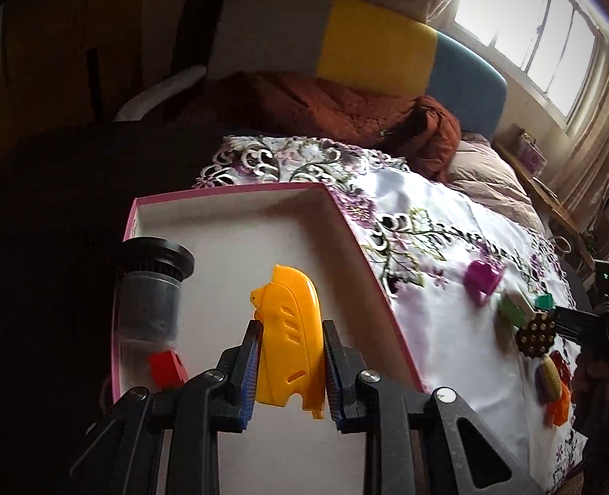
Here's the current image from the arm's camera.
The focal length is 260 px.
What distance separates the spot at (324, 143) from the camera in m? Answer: 0.35
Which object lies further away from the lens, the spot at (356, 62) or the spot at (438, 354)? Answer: spot at (356, 62)
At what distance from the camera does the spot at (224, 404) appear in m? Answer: 0.07
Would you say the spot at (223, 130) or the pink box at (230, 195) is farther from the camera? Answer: spot at (223, 130)
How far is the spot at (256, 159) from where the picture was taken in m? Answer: 0.30
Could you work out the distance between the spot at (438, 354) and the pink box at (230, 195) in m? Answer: 0.25
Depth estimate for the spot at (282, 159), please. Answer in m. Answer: 0.31
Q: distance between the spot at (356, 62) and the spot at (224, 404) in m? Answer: 0.93
